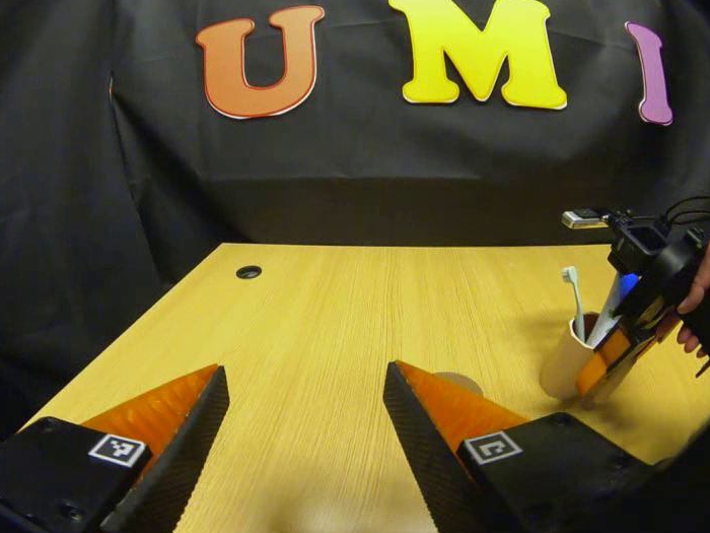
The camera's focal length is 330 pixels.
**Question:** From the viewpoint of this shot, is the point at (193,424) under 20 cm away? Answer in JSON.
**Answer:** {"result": true}

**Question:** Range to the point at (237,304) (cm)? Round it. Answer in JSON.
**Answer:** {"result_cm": 49}

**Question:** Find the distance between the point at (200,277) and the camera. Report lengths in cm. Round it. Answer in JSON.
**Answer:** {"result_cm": 56}

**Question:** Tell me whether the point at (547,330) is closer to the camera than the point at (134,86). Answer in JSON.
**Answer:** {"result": true}

